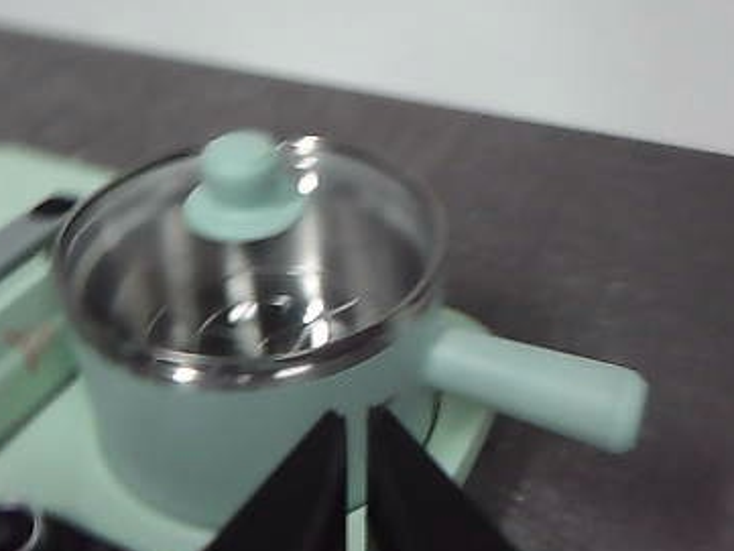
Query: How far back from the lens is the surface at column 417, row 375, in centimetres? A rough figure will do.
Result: 36
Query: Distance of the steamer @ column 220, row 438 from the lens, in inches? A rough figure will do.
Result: 13
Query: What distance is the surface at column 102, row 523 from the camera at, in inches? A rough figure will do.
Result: 15
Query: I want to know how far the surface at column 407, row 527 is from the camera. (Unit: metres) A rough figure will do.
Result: 0.09
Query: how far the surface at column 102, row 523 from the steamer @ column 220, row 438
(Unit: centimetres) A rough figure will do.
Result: 8
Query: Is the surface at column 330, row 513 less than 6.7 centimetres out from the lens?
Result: Nope.
